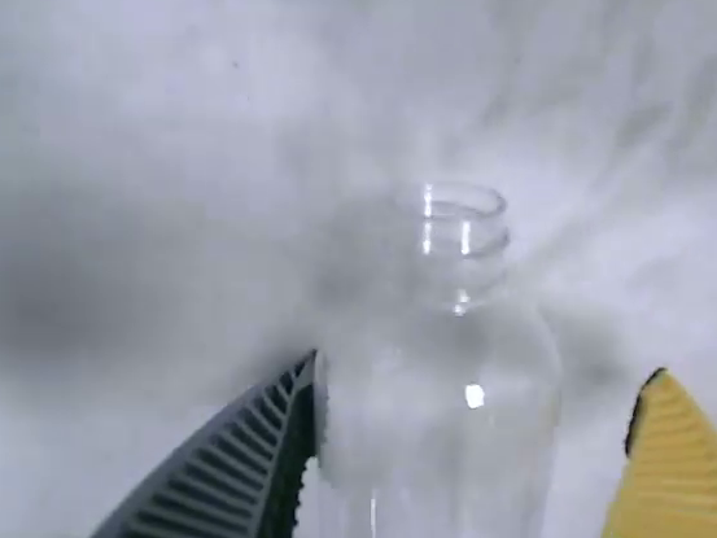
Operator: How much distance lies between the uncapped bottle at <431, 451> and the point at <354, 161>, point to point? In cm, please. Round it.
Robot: approx. 7 centimetres
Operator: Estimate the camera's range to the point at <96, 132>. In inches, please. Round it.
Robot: approx. 4 inches
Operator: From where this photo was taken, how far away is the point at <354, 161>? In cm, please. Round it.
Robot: approx. 11 centimetres
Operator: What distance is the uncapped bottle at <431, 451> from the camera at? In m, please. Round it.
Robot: approx. 0.13 metres
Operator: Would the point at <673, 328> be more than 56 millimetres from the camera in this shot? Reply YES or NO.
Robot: YES
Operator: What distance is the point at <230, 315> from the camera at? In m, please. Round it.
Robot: approx. 0.13 metres
